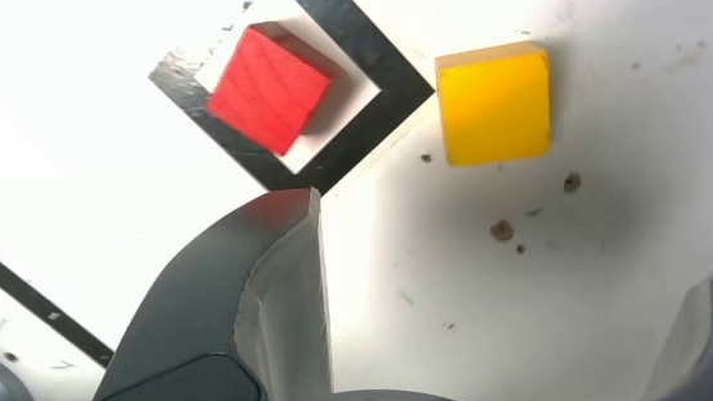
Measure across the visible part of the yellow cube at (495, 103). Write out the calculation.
Real size ≈ 4.0 cm
Opposite edges: (440, 110), (548, 97)
Apparent size = √((548 - 440)² + (110 - 97)²) = 109 px
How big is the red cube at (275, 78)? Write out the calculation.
Real size ≈ 4.6 cm
Opposite edges: (241, 131), (299, 41)
Apparent size = √((299 - 241)² + (131 - 41)²) = 107 px
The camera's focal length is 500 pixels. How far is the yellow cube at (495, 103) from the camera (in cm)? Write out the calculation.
Distance from the camera = focal length × real size / apparent size = 500 × 4.0 / 109 = 18.3 cm
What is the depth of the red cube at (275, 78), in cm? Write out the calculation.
Distance from the camera = focal length × real size / apparent size = 500 × 4.6 / 107 = 21.5 cm
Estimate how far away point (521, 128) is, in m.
0.19
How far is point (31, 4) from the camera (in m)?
0.25
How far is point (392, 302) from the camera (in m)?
0.29
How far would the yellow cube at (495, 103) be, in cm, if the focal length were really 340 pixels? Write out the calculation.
Distance from the camera = focal length × real size / apparent size = 340 × 4.0 / 109 = 12.5 cm
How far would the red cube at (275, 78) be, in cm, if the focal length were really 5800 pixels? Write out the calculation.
Distance from the camera = focal length × real size / apparent size = 5800 × 4.6 / 107 = 249.3 cm
